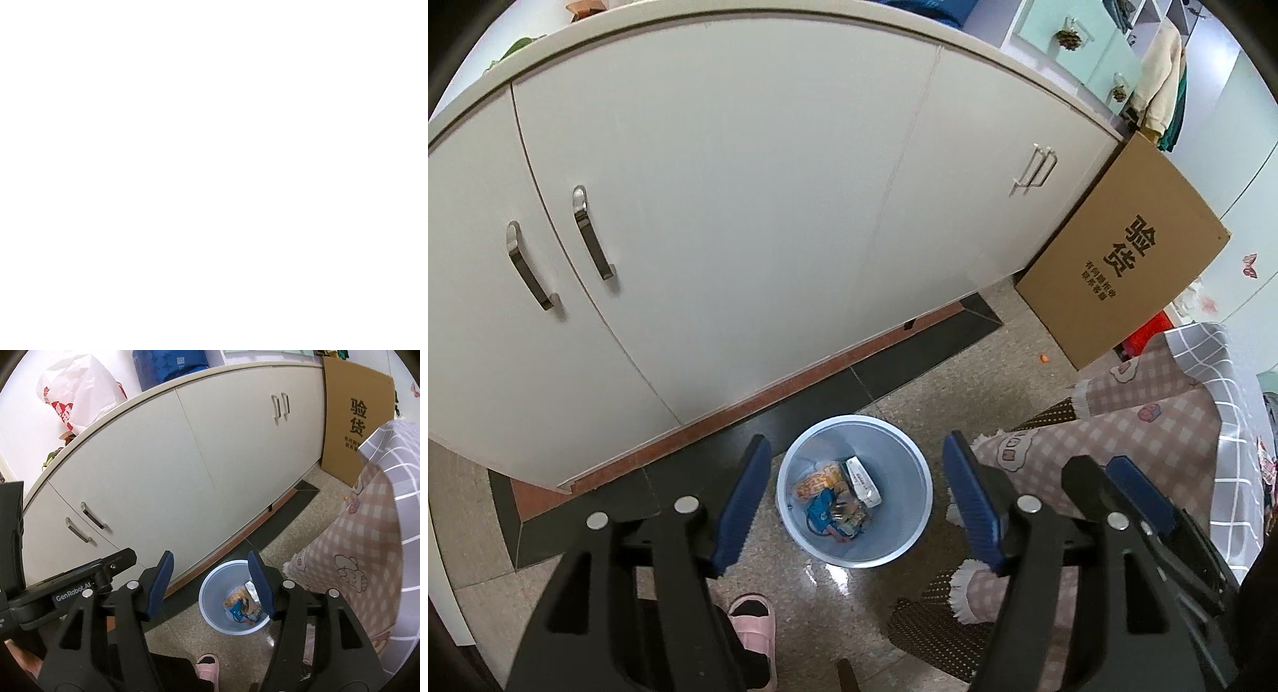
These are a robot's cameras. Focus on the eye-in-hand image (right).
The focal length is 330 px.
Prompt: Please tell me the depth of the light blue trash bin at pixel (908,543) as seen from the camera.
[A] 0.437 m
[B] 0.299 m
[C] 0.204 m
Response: A

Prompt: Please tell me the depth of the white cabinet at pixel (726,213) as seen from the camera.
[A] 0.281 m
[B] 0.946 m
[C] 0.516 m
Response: A

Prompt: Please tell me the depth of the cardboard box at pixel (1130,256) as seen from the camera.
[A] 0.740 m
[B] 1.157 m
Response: A

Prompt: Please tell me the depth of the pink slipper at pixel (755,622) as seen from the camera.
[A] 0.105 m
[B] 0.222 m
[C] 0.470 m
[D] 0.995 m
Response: C

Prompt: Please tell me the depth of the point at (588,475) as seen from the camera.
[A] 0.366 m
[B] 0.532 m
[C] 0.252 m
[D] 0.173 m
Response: B

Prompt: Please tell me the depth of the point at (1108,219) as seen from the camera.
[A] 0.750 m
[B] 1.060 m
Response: A

